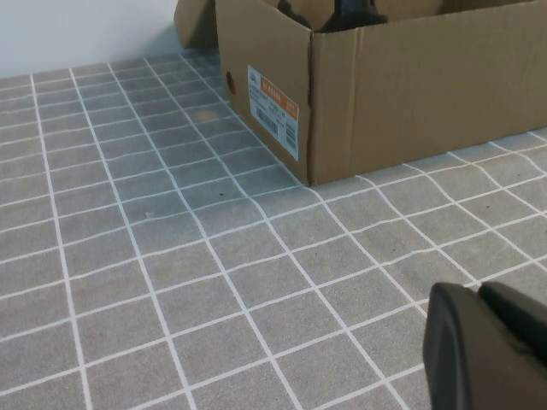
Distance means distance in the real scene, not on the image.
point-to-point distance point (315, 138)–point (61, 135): 0.269 metres
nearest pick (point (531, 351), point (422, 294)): point (531, 351)
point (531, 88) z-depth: 0.469 metres
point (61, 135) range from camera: 0.518 metres
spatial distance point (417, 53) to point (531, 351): 0.355 metres
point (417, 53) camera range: 0.397 metres
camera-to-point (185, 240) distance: 0.376 metres
